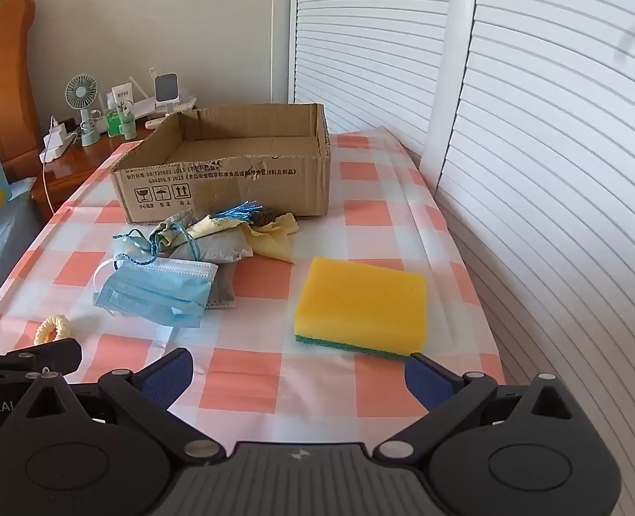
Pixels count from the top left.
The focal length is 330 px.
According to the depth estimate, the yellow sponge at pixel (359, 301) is 25 cm from the camera.
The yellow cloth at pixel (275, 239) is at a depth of 34 cm.
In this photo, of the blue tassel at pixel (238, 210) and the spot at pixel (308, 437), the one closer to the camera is the spot at pixel (308, 437).
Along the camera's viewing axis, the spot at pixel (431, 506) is 4 cm out.
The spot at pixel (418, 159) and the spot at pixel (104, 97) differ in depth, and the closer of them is the spot at pixel (418, 159).
